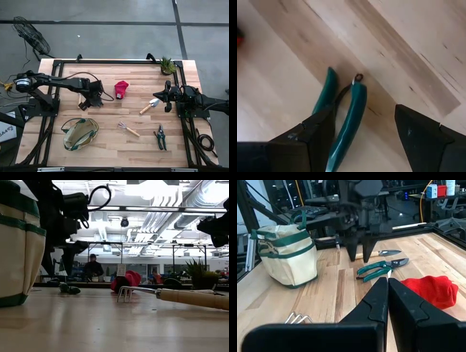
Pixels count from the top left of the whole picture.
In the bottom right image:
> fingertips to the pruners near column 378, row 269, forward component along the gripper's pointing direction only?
382 mm
